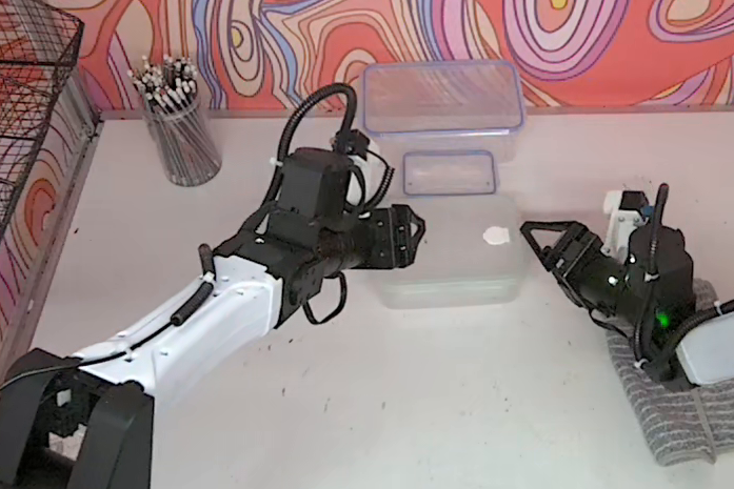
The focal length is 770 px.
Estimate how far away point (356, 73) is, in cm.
118.1
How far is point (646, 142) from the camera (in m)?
1.189
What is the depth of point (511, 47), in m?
1.181
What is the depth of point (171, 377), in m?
0.507
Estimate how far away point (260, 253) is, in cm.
65.9
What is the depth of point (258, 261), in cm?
63.1
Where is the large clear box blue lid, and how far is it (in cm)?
(404, 105), 124.9 cm
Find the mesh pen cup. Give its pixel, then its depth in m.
(190, 153), 1.093 m
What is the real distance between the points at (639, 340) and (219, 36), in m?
0.747
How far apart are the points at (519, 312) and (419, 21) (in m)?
0.453
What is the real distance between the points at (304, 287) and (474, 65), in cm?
63.0
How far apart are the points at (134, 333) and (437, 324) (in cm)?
51.4
